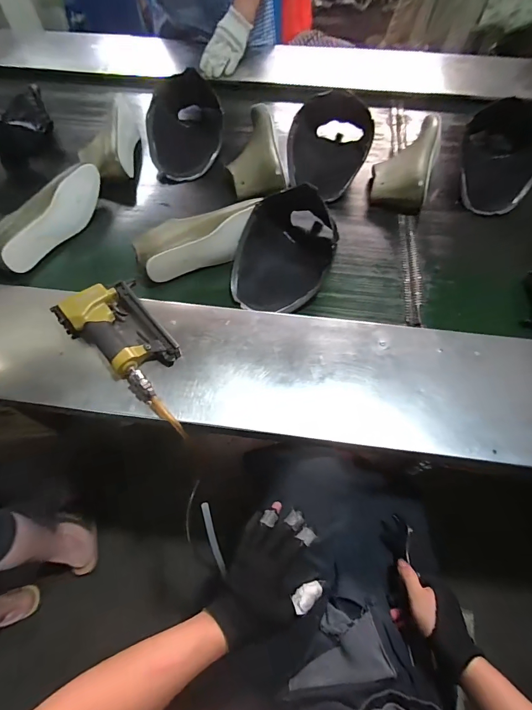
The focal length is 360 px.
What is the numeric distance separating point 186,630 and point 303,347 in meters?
0.419

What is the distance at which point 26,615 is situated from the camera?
0.934 metres

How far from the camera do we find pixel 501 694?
0.392m

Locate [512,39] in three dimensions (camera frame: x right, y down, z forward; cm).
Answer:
(79.7, -101.8, 121.8)

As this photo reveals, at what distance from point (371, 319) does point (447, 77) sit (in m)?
1.263

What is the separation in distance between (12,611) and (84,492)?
32.9cm

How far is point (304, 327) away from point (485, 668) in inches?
19.50

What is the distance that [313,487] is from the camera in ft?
1.720

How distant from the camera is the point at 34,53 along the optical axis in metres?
1.224

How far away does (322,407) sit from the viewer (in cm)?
57.3

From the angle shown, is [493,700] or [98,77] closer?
[493,700]

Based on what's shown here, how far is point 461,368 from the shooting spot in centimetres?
60.6

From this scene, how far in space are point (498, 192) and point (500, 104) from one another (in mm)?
179

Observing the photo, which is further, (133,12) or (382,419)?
(133,12)

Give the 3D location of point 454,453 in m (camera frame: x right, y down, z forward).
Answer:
(0.280, 0.147, 0.542)

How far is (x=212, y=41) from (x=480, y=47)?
3.021ft

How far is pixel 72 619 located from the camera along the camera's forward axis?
1022 millimetres

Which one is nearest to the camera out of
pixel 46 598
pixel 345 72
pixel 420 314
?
pixel 420 314

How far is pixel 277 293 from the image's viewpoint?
2.283 ft

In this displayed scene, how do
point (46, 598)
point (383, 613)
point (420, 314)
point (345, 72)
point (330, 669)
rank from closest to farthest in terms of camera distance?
point (330, 669) → point (383, 613) → point (420, 314) → point (46, 598) → point (345, 72)

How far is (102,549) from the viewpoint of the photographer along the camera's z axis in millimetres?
1120

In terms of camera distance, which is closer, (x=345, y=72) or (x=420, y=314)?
(x=420, y=314)

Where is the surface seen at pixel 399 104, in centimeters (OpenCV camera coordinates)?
(35.9, -67.7, 100.3)
